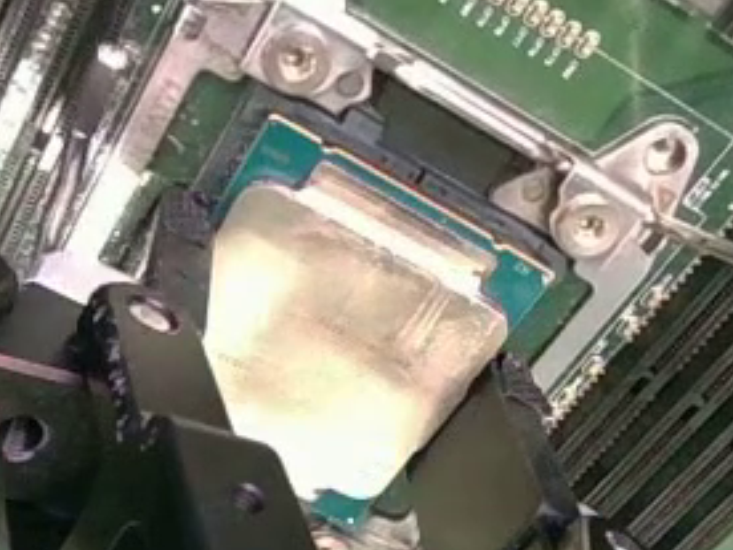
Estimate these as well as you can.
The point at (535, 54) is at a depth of 0.143 meters.
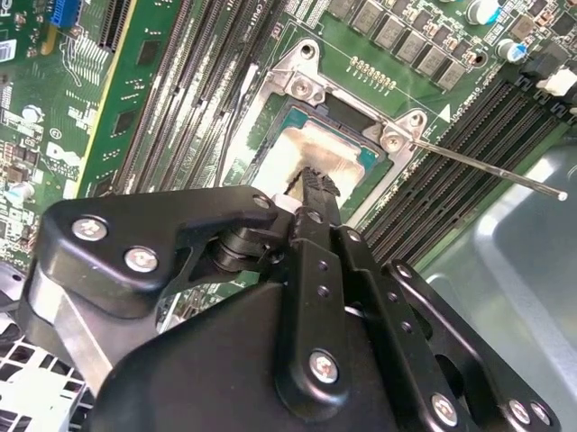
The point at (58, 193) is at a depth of 0.181 meters.
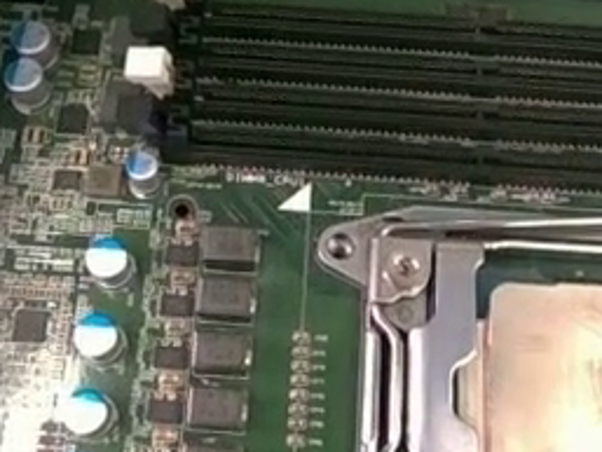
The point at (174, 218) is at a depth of 0.187 meters.
